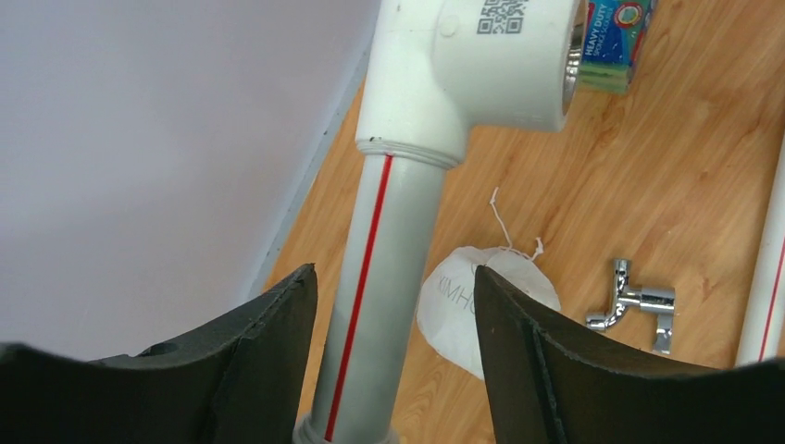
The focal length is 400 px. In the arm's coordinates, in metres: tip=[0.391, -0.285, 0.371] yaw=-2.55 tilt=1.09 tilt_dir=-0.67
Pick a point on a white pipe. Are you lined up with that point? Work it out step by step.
White pipe: pixel (764, 316)
Where the gripper would land, going straight down: (395, 272)
Gap right in the picture ≈ 0.182 m
Gap up in the picture ≈ -0.036 m
Picture right, in the arm's axes = (cos(yaw), sin(yaw)) = (cos(-2.55), sin(-2.55)) = (-0.830, -0.558)
Picture up, in the arm's axes = (-sin(yaw), cos(yaw)) = (0.558, -0.830)
Move = gap right · picture right + gap up · picture up = 0.182 · (-0.830, -0.558) + (-0.036) · (0.558, -0.830) = (-0.171, -0.072) m
Target = tip + move = (0.391, -0.285) + (-0.171, -0.072) = (0.220, -0.357) m
Distance to move = √((-0.171)² + (-0.072)²) = 0.186 m
Lined up (within 0.02 m)? 0.186 ≥ 0.02, so no
